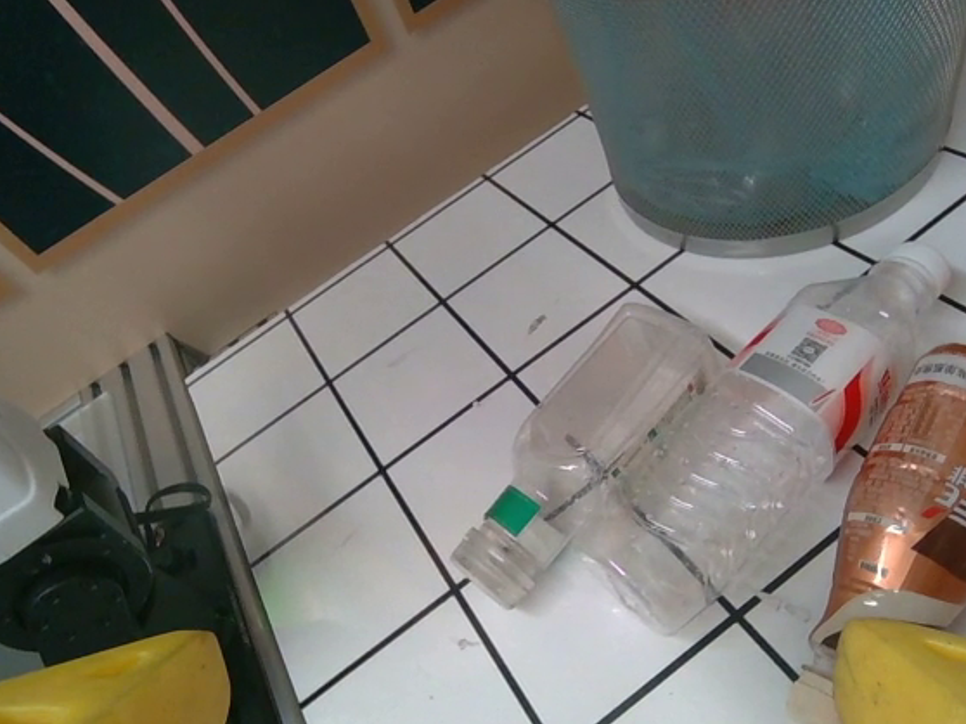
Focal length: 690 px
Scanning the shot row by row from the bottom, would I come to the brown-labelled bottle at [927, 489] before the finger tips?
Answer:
No
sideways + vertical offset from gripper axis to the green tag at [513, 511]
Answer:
Left: 1 mm, down: 115 mm
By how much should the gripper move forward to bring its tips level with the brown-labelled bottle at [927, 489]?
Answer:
147 mm
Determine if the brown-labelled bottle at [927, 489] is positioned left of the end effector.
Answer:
No
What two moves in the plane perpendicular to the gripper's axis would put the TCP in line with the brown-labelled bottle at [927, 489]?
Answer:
Right: 153 mm, down: 68 mm
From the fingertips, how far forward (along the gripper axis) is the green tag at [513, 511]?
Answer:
200 mm
